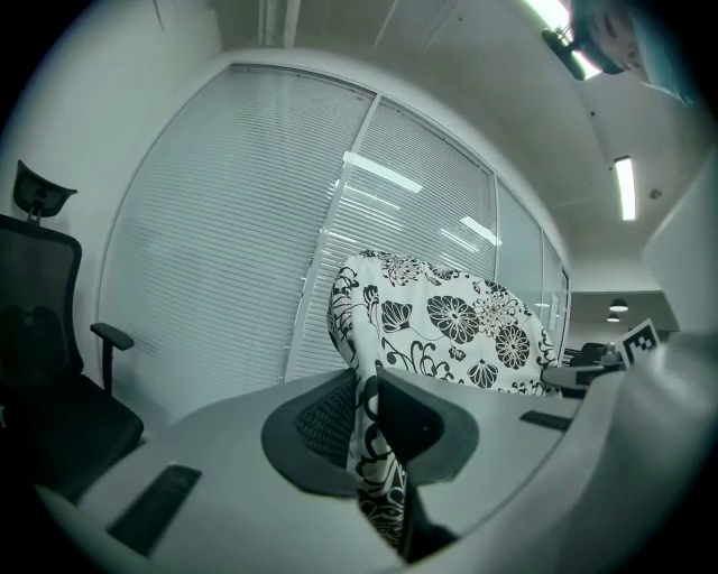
### In this image, is the spot at pixel (255, 219) over 0.6 m away from the camera?
(a) No
(b) Yes
a

### how far apart the spot at pixel (324, 360) and the spot at pixel (337, 213)
(a) 0.436 m
(b) 0.724 m
a

### Calculate the distance from the spot at pixel (286, 256) to the spot at pixel (314, 241).
(a) 0.055 m
(b) 0.089 m
b

### Need depth of the spot at pixel (286, 256) from the camera.
(a) 0.927 m
(b) 1.909 m
(c) 0.450 m
c

